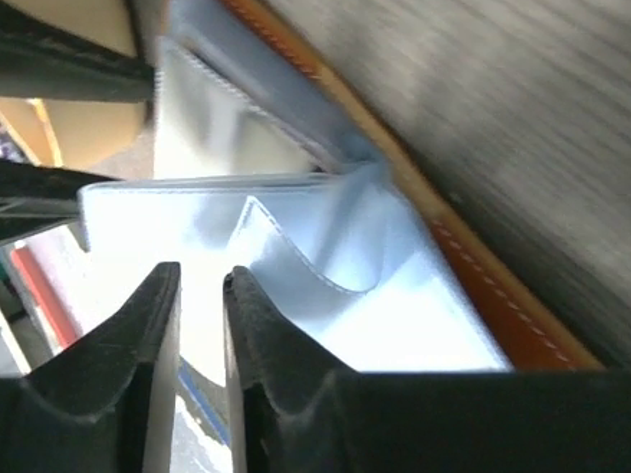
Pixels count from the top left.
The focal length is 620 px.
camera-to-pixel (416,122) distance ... 13.1 centimeters
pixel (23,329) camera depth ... 381.7 centimeters
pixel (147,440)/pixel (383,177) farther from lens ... pixel (383,177)
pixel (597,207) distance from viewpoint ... 10.9 centimeters
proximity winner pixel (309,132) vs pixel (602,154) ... pixel (602,154)
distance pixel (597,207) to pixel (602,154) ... 1.0 centimeters
